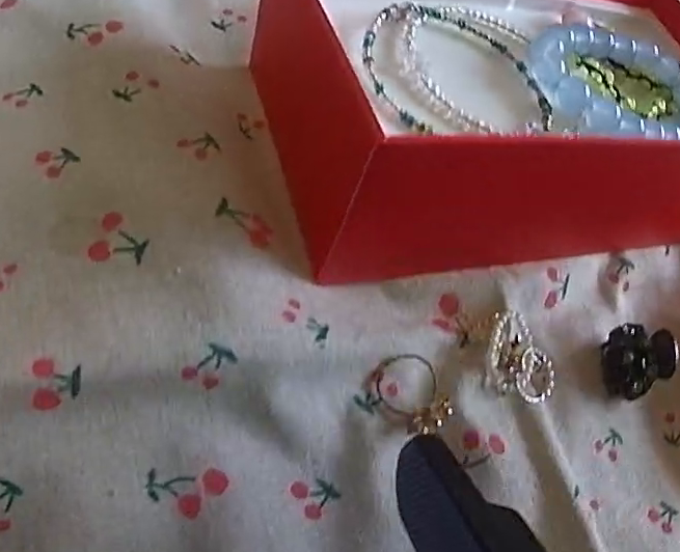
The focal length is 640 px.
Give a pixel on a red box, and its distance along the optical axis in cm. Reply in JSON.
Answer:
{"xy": [504, 192], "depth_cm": 16.0}

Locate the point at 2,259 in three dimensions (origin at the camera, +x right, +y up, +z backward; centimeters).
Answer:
(-8.5, 0.4, -14.7)

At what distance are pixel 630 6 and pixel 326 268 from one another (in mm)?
184

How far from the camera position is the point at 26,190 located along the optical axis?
15.7cm

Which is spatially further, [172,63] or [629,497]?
[172,63]

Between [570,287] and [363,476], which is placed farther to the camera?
[570,287]

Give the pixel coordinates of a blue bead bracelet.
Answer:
(607,82)

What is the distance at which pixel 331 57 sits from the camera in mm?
146

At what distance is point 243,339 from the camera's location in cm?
15.1

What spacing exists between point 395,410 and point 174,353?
0.199 feet

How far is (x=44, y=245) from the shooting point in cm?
15.1

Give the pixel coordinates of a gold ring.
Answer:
(406, 387)

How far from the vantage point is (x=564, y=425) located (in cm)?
17.9

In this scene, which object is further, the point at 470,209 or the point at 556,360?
the point at 556,360

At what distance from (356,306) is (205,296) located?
0.04m

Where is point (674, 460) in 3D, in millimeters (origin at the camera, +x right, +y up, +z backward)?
(114, -58, -186)

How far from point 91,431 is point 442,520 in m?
0.08

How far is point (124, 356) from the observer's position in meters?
0.14

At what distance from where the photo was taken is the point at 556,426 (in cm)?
17.8

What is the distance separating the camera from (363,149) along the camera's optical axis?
13.6 centimetres
